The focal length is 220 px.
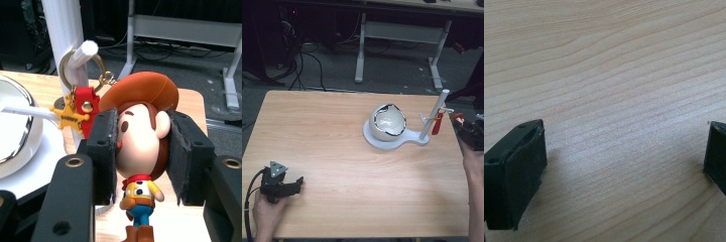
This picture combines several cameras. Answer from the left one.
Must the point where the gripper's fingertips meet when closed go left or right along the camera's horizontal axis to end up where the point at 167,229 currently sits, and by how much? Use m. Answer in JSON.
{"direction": "right", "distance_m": 0.043}

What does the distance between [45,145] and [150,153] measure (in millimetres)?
262

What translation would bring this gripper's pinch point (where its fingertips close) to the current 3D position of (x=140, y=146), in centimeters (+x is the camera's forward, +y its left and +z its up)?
(-2.2, 0.2, -0.2)

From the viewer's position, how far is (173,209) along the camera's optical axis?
26.2cm

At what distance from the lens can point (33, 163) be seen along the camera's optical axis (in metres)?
0.297

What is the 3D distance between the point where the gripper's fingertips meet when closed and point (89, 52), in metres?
0.055

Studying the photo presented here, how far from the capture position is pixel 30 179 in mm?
281

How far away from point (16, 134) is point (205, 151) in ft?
0.958

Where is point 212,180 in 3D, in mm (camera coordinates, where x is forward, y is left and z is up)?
(71, -30, -20)

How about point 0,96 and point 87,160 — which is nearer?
point 87,160

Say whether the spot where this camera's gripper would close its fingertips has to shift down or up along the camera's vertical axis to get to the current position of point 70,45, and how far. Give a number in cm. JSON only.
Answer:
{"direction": "up", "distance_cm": 5.4}

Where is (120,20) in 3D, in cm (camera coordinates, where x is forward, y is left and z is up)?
(184.2, 0.4, 84.6)

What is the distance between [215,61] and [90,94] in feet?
6.056

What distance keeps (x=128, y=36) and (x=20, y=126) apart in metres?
1.395

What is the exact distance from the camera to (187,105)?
0.403m

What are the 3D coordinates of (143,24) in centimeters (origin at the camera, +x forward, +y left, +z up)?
(151.0, -15.7, 66.6)

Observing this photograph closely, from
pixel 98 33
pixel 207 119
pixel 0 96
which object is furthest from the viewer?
pixel 98 33

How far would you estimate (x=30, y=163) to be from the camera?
297 mm

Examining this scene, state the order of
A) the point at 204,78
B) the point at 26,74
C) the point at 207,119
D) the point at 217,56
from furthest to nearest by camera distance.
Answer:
1. the point at 217,56
2. the point at 204,78
3. the point at 207,119
4. the point at 26,74

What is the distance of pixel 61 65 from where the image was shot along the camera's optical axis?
140 millimetres

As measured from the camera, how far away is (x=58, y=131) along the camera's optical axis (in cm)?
34.0

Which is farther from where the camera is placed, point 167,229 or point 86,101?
point 167,229

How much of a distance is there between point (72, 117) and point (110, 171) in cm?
8.9

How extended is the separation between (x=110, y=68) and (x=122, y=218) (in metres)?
1.553

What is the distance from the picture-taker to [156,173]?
9.3cm

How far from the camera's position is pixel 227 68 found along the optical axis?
1.633 m

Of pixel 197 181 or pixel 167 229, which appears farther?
pixel 167 229
